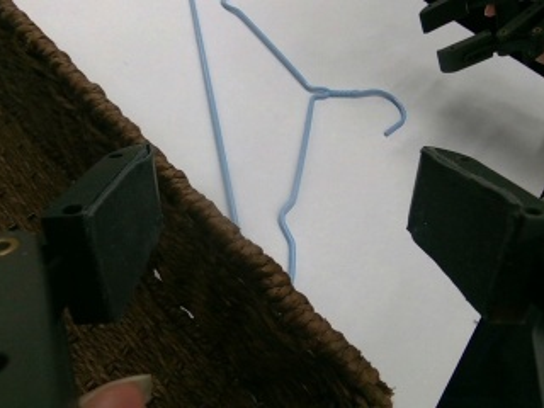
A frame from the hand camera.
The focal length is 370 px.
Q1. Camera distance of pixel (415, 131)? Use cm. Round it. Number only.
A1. 37

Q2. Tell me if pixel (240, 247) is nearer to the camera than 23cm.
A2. Yep.

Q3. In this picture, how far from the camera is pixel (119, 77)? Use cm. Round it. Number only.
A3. 31

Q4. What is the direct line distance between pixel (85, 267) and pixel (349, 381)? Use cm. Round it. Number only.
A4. 8

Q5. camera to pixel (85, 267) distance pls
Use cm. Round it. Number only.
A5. 7

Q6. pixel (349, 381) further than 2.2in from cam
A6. Yep.

